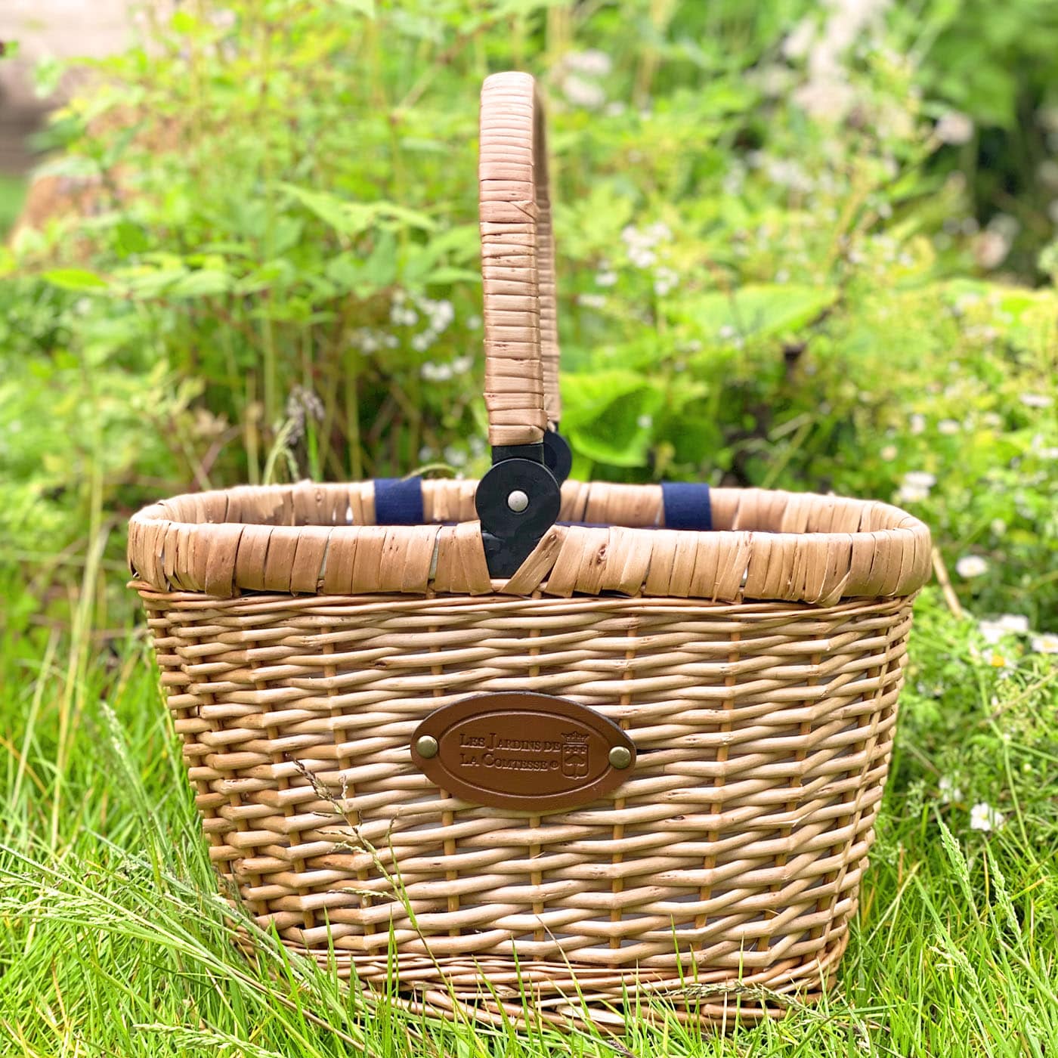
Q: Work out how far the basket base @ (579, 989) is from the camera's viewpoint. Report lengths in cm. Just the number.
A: 85.1
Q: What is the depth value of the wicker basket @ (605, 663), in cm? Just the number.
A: 83.4
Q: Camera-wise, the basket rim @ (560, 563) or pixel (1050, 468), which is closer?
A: basket rim @ (560, 563)
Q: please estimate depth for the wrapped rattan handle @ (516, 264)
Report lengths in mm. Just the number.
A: 830
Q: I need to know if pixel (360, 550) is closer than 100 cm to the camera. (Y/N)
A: Y
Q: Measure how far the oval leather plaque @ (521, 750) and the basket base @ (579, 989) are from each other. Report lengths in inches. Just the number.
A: 5.2
